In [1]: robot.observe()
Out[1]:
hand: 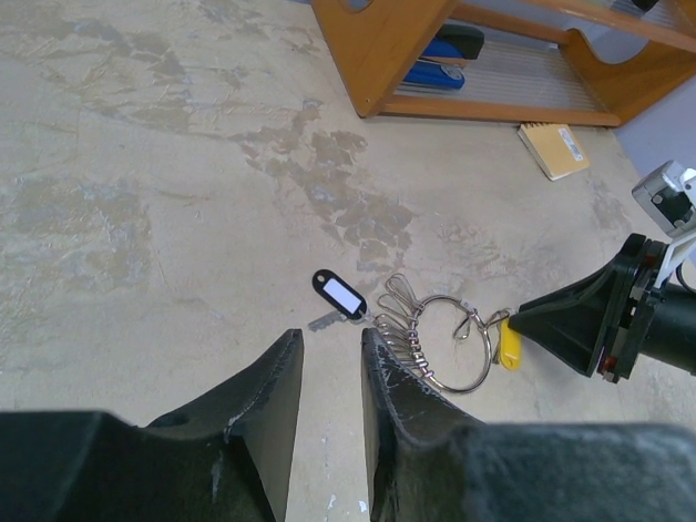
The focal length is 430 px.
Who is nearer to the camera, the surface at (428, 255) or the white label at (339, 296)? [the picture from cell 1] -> the white label at (339, 296)
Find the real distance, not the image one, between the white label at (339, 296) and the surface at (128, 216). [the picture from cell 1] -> 0.157 m
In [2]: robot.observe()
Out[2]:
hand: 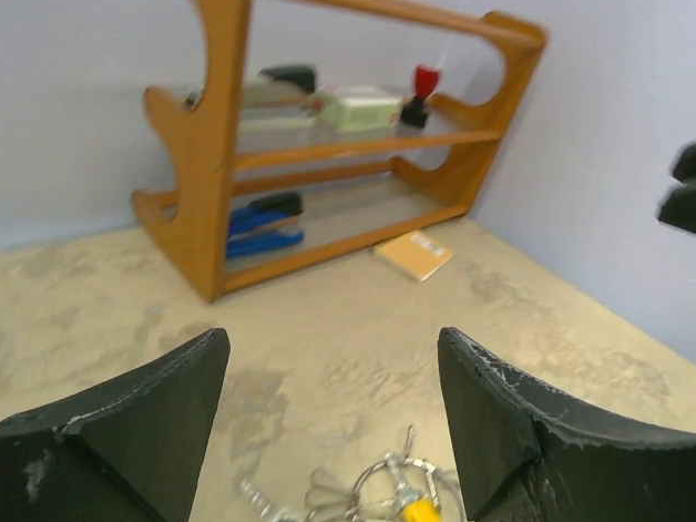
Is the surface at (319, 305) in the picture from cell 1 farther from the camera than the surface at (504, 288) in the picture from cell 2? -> no
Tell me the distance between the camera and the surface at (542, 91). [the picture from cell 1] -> 0.629 m
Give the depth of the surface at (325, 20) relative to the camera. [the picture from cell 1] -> 0.455 m
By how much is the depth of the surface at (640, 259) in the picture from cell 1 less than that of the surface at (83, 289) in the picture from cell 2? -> 0.126 m
